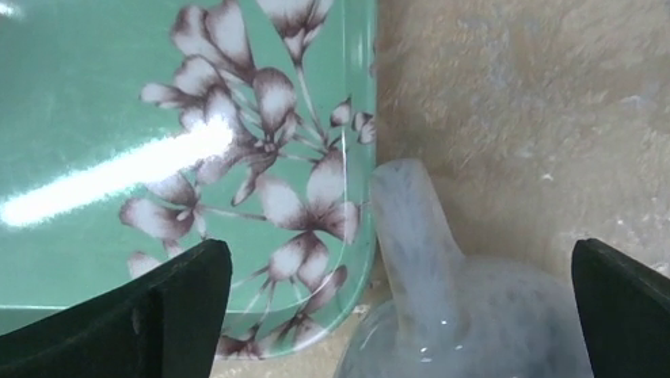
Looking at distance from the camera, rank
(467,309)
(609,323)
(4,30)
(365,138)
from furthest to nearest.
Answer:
1. (4,30)
2. (365,138)
3. (467,309)
4. (609,323)

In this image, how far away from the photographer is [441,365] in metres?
0.140

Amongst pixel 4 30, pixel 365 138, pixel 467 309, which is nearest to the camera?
pixel 467 309

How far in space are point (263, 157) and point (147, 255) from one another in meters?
0.058

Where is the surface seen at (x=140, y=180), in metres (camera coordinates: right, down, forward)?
(-0.069, -0.003, 0.220)

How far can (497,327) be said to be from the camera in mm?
142

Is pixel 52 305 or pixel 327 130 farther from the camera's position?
pixel 52 305

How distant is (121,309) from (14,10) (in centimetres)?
15.7

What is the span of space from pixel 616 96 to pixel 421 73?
6.9 cm

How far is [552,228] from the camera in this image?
207 millimetres

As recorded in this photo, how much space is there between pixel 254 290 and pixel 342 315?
3.9 cm

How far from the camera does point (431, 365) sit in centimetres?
14.1

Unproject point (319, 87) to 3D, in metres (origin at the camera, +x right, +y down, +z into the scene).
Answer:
(-0.005, -0.035, 0.205)

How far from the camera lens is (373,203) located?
161mm

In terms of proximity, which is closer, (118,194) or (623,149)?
(623,149)

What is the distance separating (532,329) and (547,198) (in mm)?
76

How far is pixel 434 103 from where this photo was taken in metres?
0.204

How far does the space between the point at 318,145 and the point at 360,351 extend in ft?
0.250

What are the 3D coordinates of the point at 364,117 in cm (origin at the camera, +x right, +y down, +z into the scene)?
(1.0, -2.3, 19.1)

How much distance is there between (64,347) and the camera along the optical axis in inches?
3.37

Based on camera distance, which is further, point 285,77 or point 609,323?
point 285,77

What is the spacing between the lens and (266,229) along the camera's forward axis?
0.217 meters

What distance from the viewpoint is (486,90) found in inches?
7.91
